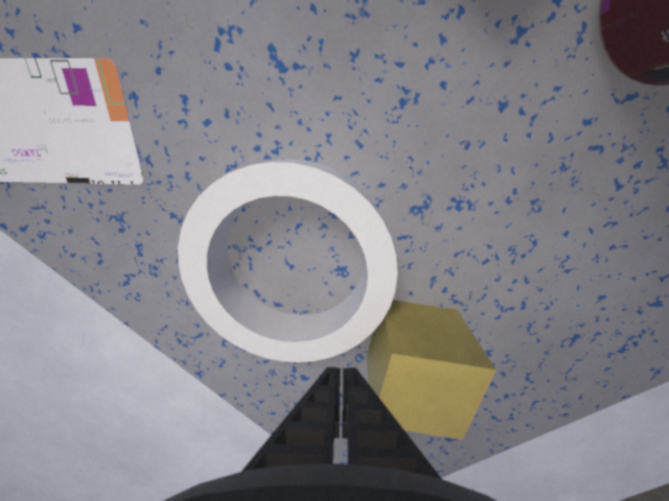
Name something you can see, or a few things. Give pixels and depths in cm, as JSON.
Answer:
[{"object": "cube", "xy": [428, 368], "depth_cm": 11.6}, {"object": "card", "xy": [65, 122], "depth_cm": 12.9}]

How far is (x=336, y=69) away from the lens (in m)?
0.116

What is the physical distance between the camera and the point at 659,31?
0.284 feet

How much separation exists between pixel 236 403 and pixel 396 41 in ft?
0.763

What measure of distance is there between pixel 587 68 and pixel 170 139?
0.605ft

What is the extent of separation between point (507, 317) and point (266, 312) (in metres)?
0.139

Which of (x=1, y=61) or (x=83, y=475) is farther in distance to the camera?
(x=83, y=475)

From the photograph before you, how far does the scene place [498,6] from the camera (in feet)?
0.344

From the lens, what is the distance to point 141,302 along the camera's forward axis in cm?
16.6

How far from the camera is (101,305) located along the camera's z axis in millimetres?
168

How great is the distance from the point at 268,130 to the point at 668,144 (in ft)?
0.585

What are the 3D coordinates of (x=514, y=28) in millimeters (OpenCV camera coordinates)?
(71, -88, 107)

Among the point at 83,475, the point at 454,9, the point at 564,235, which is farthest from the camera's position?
the point at 83,475

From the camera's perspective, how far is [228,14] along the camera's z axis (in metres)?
0.111

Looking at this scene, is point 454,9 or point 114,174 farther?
point 114,174

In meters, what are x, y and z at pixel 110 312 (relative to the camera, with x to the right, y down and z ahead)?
(-0.141, 0.039, 0.170)

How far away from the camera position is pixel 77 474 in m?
0.237

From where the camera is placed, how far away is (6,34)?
0.118 metres
